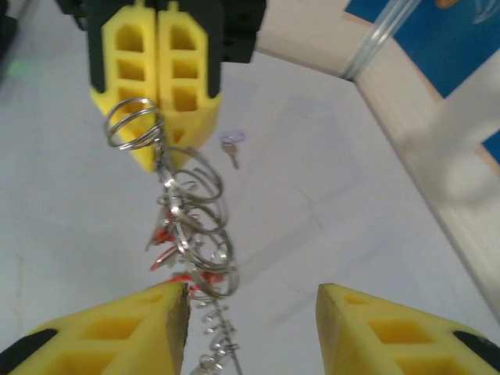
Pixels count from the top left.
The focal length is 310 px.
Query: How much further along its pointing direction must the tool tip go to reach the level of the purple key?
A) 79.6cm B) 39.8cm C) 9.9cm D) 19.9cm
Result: B
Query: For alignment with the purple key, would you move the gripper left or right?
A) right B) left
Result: B
